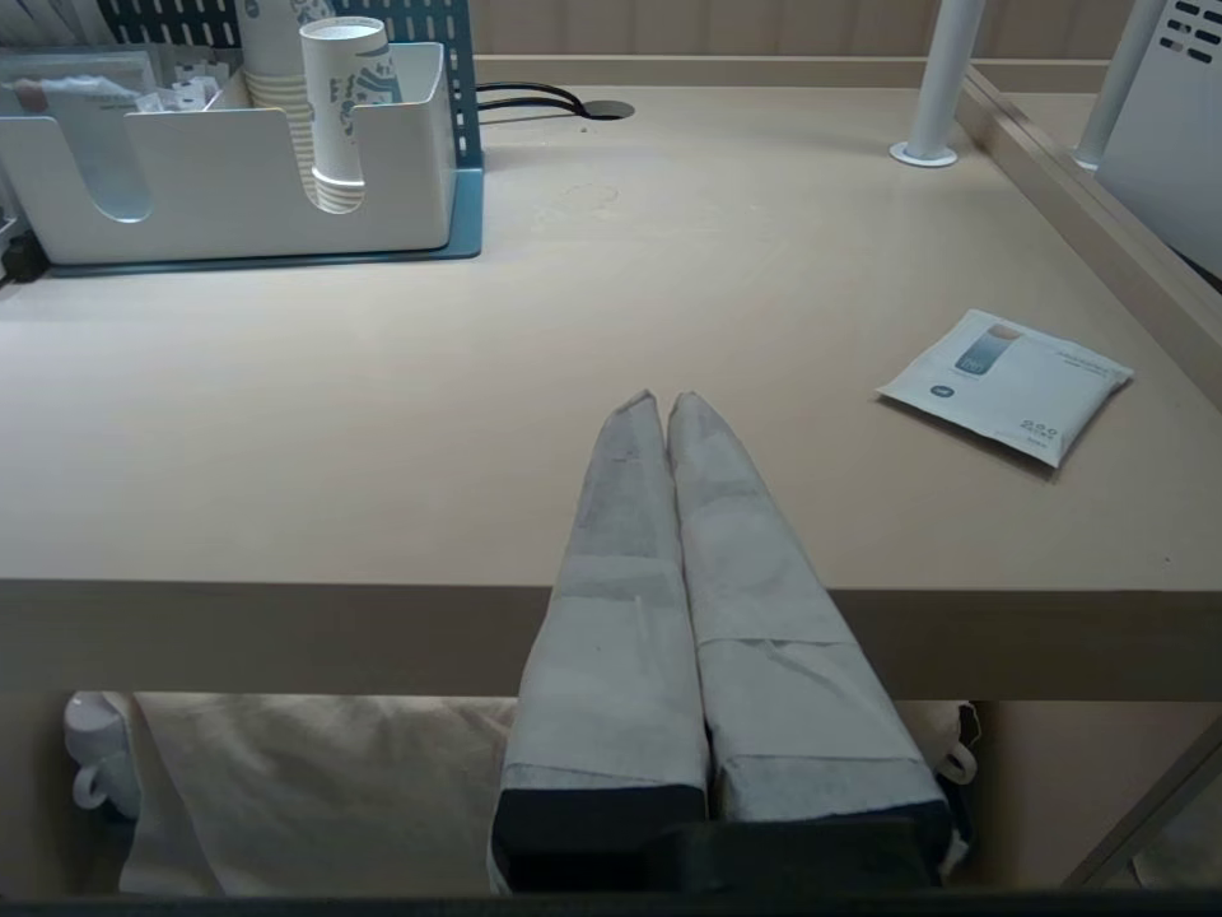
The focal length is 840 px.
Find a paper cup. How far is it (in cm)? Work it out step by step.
Position in the image: (351, 74)
Edge pixels: (311, 105), (402, 94)
Apparent size = sqrt((402 - 311)**2 + (105 - 94)**2) = 92 px
Physical size ~ 5.7 cm
Distance from the camera = focal length * physical size / apparent size = 840 * 5.7 / 92 = 52.0 cm
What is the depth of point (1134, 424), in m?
0.440
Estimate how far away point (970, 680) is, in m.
0.400
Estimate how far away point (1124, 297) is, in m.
0.533
